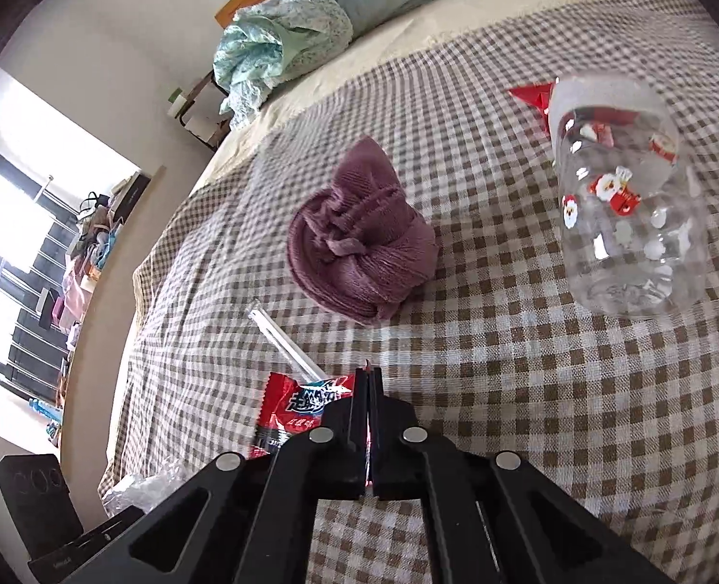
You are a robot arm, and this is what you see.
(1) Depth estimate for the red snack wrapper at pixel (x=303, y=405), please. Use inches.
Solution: 5.6
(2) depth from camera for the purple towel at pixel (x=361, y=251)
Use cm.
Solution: 13.7
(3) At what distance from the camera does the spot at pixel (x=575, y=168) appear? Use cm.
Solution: 7.3
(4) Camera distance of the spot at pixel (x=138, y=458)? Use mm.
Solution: 271
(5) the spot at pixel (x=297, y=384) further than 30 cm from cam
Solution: No.
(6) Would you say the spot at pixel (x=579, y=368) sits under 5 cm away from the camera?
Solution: No.
